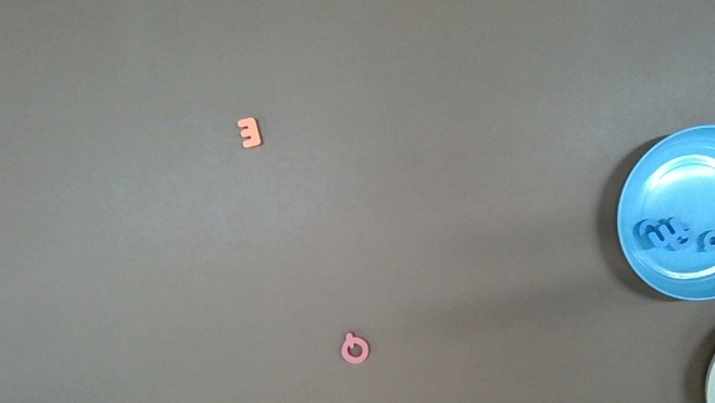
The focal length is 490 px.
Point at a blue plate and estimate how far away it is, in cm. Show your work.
Location: (700, 206)
Edge pixels: (699, 126), (699, 299)
Size in the image = 299 - 126 = 173 px
Actual size: about 19.7 cm
Distance = focal length * actual size / size in the image = 490 * 19.7 / 173 = 55.8 cm
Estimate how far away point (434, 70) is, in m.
0.551
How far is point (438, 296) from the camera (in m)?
0.589
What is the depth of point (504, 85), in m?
0.553
